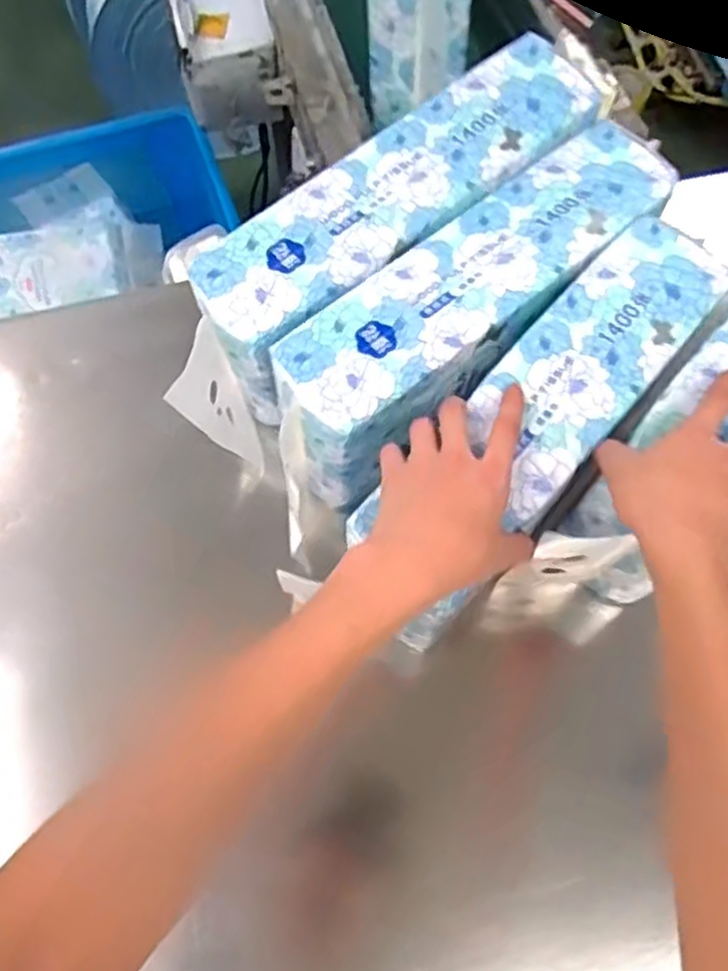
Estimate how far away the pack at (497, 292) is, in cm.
61.7
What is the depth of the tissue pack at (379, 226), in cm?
59.8
